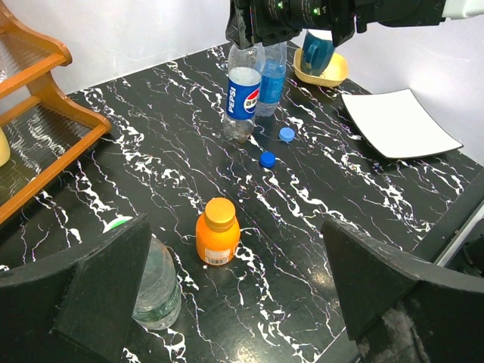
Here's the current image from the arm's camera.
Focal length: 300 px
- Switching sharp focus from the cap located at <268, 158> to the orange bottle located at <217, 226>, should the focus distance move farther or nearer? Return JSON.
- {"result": "nearer"}
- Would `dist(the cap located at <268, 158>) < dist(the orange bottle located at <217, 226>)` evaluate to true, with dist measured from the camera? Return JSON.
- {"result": "no"}
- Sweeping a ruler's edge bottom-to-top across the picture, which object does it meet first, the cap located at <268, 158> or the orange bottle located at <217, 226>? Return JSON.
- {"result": "the orange bottle"}
